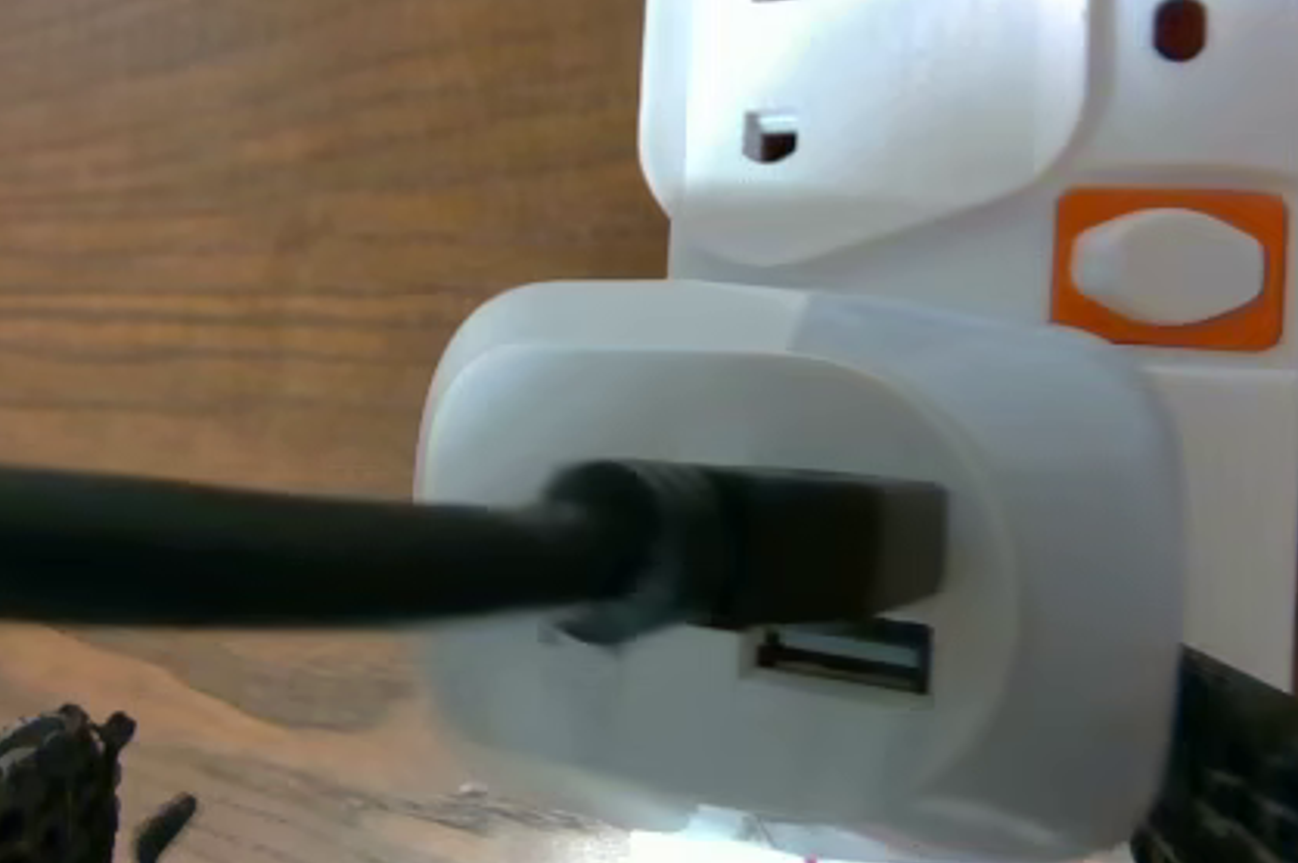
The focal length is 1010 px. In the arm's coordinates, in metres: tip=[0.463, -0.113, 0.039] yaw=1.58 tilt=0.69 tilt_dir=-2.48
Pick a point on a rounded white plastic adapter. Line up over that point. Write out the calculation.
Rounded white plastic adapter: at (992, 768)
Going straight down, the gripper lands at: (575, 771)
Error right in the image ≈ 0.037 m
Error up in the image ≈ 0.006 m
Image right, in the arm's axes = (cos(yaw), sin(yaw)) = (cos(1.58), sin(1.58)) = (-0.009, 1.000)
Image up, in the arm's axes = (-sin(yaw), cos(yaw)) = (-1.000, -0.009)
Move = error right × image right + error up × image up = 0.037 × (-0.009, 1.000) + 0.006 × (-1.000, -0.009) = (-0.006, 0.037) m
Goal = tip + move = (0.463, -0.113) + (-0.006, 0.037) = (0.457, -0.076) m
Distance to move = √((-0.006)² + 0.037²) = 0.037 m
Lined up already (within 0.02 m)? 0.037 ≥ 0.02, so no
